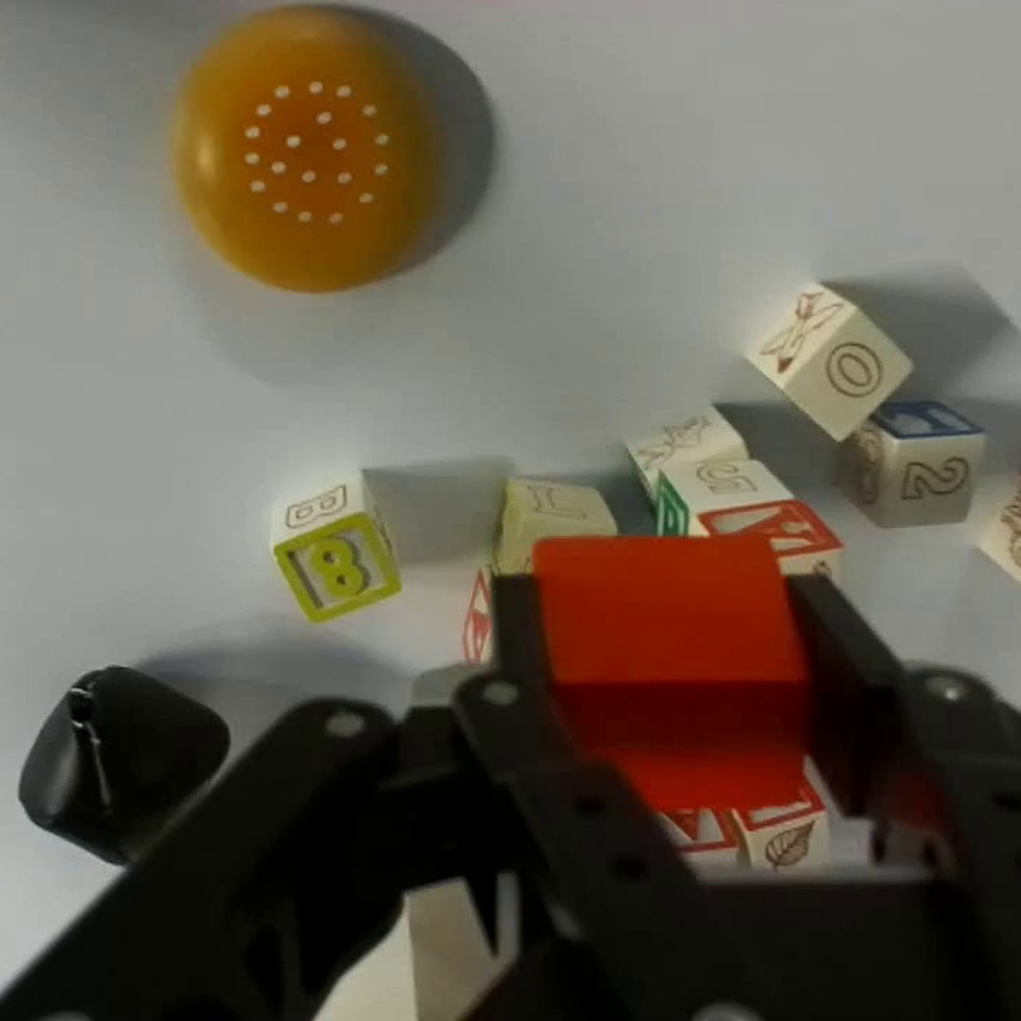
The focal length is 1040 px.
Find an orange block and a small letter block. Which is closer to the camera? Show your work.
Orange block: at (679, 675), depth ≈ 14.7 cm
Small letter block: at (333, 548), depth ≈ 30.8 cm
Depths: 14.7 < 30.8
Closer to the camera: orange block
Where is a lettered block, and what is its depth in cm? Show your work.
Pixel: (831, 359)
Edges: (784, 316), (878, 404)
Apparent size = √((878 - 784)² + (404 - 316)²) = 129 px
Physical size ≈ 3.9 cm
Depth = focal length · physical size / apparent size = 1040 · 3.9 / 129 = 31.4 cm
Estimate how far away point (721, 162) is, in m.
0.300
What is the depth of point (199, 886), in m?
0.093
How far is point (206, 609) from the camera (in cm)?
34.7
